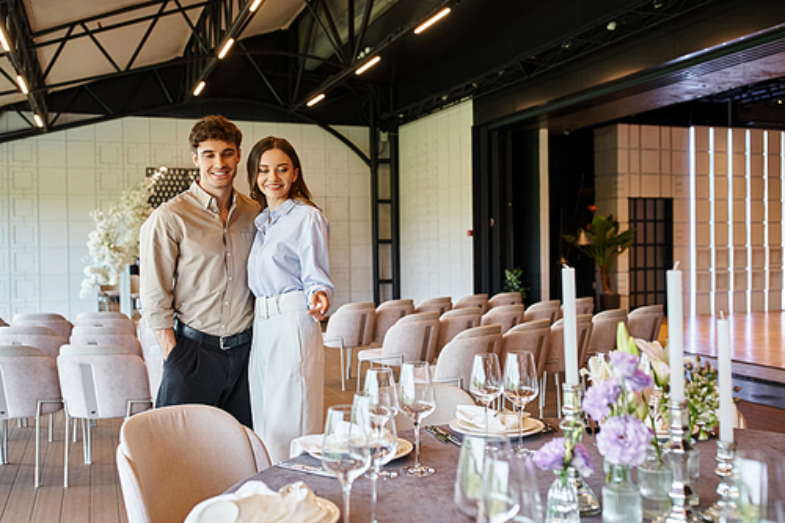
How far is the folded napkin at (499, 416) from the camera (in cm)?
205.6
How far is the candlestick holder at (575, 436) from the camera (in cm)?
147.8
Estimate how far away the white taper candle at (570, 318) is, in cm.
152.9
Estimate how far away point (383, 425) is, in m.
1.580
